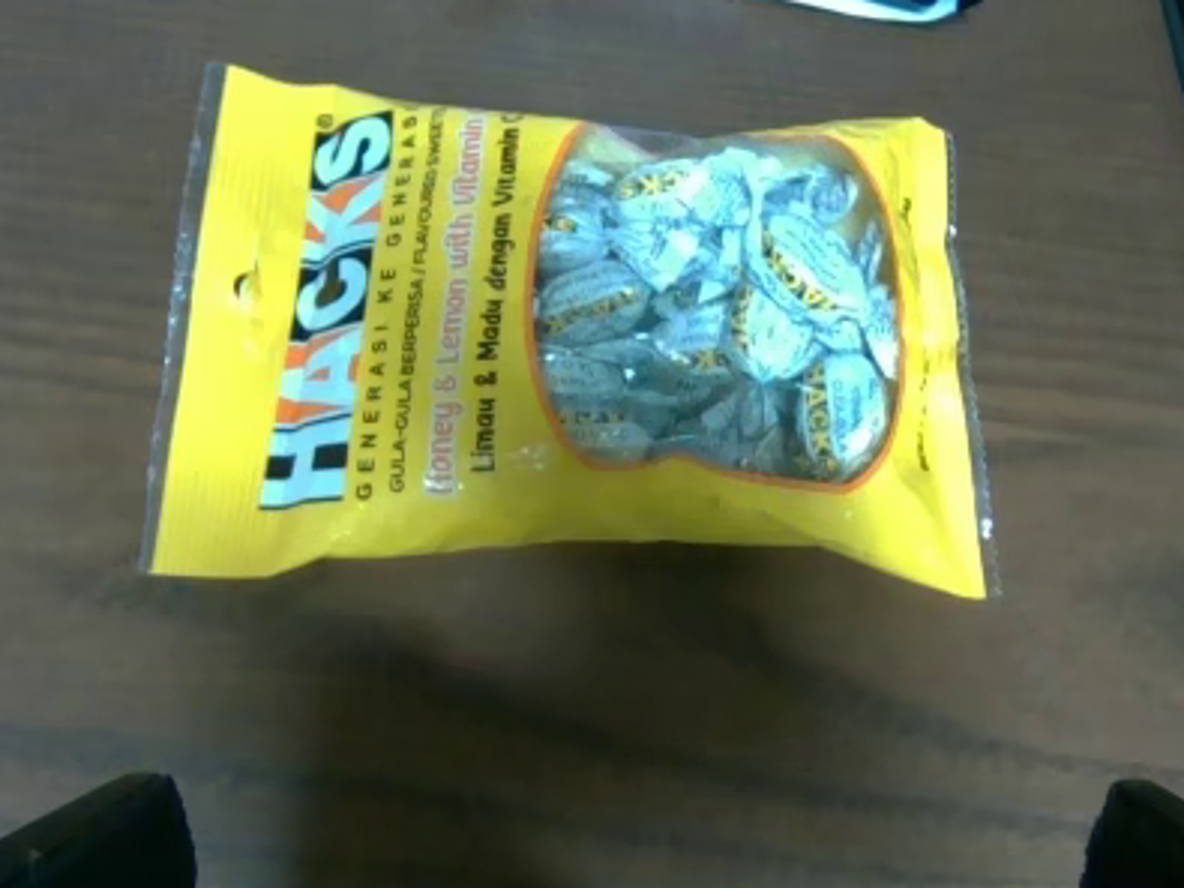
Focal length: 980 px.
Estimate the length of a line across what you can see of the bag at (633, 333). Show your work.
Physical span ≈ 16.7 cm
Edge pixels: (172, 321), (966, 342)
Span in the image = √((966 − 172)² + (342 − 321)²) = 794 px
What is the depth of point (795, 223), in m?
0.198
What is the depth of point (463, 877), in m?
0.183
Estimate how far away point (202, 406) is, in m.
0.194
